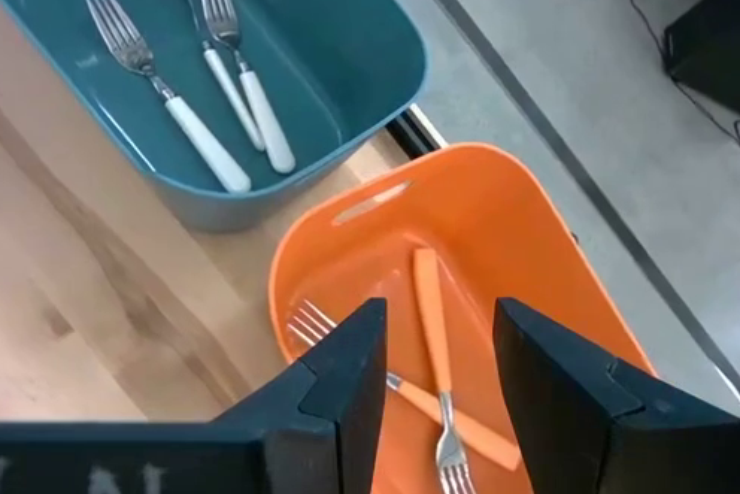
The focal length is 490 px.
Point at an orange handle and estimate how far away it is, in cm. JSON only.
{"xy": [427, 260], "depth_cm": 39.4}
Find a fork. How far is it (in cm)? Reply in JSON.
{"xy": [118, 32], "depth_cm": 34.6}
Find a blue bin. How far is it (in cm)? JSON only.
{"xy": [334, 51], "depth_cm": 37.4}
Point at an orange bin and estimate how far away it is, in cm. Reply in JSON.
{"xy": [460, 203], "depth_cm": 36.0}
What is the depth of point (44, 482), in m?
0.033
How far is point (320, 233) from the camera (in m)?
0.289
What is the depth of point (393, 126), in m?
0.423
